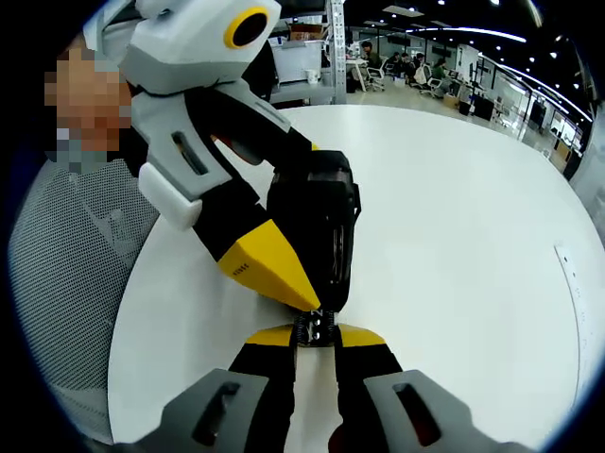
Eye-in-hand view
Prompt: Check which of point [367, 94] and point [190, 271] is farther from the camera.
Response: Point [367, 94] lies farther out.

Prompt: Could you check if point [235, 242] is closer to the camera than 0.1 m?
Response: Yes.

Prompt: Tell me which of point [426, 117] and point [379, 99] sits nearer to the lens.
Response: Point [426, 117].

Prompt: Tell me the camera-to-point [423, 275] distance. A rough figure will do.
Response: 0.14 m from the camera.

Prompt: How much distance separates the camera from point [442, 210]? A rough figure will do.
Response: Somewhere near 0.18 m.

